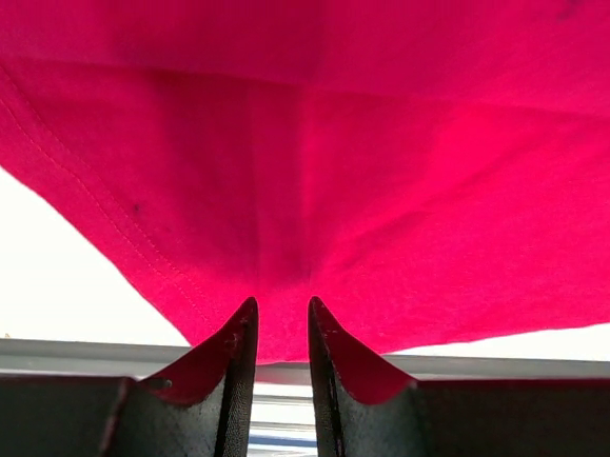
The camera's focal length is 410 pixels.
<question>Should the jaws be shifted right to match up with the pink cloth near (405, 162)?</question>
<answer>Yes.</answer>
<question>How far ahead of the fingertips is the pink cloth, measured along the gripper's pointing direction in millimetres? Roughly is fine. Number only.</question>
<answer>15</answer>
